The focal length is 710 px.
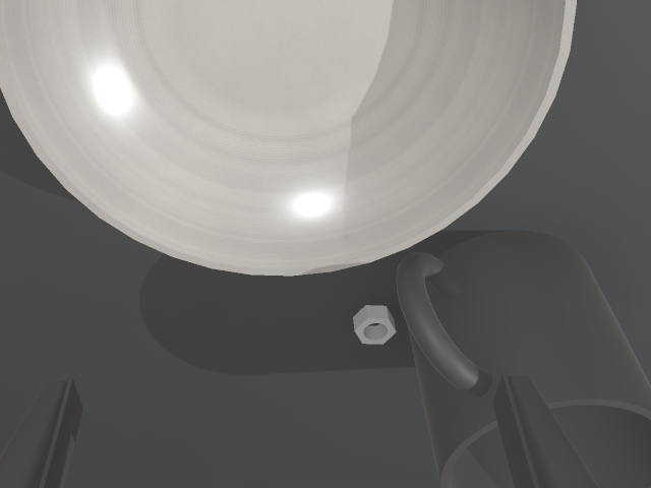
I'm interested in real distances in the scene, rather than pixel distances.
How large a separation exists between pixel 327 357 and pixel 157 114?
0.149m

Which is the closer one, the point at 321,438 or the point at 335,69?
the point at 335,69

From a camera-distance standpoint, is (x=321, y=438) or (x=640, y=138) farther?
(x=321, y=438)

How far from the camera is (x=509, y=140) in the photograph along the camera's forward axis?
8.87 inches

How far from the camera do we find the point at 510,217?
289mm

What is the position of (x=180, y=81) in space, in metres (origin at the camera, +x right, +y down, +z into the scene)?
(-0.049, -0.055, 0.238)

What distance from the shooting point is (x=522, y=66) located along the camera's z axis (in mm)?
217

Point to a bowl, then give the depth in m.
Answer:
[279,116], 0.249 m

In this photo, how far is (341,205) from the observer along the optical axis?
255mm

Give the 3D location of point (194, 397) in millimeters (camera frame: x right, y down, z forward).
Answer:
(-65, 76, 350)

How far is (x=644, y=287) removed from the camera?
0.318 metres

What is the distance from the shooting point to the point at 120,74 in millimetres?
228

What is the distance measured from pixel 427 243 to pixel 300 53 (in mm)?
101

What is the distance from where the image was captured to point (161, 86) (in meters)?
0.237

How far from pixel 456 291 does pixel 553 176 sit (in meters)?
0.058

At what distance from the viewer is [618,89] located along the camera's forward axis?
255 millimetres

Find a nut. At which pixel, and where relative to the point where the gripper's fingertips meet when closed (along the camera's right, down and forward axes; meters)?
(375, 331), offset (0.029, 0.012, 0.189)

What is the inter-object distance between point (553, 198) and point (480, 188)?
0.065 meters

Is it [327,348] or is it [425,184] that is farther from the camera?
[327,348]
